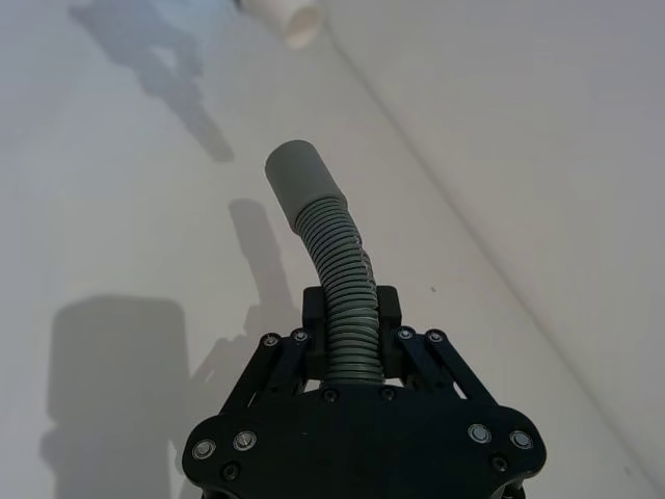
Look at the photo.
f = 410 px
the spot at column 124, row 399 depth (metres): 0.177
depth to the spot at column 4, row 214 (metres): 0.189
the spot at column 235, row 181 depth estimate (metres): 0.287
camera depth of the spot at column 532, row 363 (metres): 0.404
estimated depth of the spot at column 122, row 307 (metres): 0.198
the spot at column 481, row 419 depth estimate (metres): 0.108
